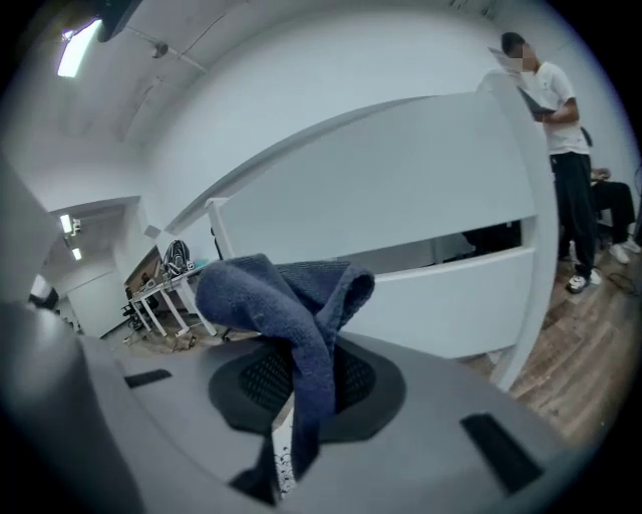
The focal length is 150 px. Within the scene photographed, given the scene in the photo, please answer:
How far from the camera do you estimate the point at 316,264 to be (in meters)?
0.097

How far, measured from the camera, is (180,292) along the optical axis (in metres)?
2.049

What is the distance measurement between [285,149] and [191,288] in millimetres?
1840

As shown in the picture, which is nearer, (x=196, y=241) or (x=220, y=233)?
(x=220, y=233)

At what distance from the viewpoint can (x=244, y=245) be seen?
6.19 inches

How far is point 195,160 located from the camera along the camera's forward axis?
1.211 metres

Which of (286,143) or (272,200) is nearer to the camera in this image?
(272,200)

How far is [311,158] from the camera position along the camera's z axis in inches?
4.08

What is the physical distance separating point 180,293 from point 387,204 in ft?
10.365

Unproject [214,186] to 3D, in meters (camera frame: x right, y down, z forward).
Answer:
(-1.040, -0.720, 1.294)

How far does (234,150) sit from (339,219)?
1.578 m

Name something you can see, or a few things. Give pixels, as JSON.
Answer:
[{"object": "cloth", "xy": [292, 296]}, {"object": "person", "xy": [557, 101]}]

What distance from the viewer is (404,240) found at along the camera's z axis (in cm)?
9.3

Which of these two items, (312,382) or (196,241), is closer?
(312,382)

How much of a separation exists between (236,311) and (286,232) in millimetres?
79

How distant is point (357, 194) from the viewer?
9.8cm

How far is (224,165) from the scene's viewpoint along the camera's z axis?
3.861ft

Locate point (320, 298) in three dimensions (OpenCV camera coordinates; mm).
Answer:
(2, 26, 94)
